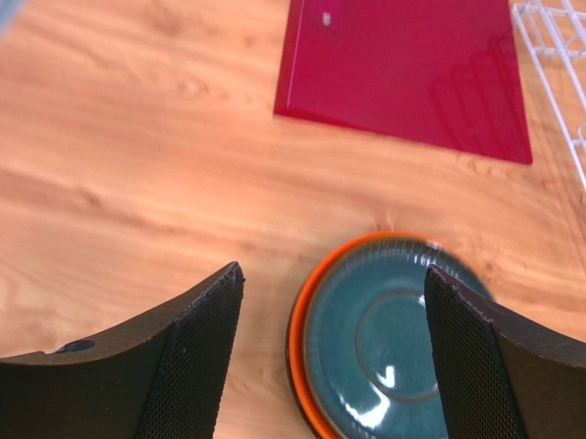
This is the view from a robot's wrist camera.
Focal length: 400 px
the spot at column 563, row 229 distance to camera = 0.328 meters
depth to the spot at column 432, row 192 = 0.325 meters
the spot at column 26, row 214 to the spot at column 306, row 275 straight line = 0.190 meters
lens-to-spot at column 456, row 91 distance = 0.369 meters
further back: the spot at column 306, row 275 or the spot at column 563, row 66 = The spot at column 563, row 66
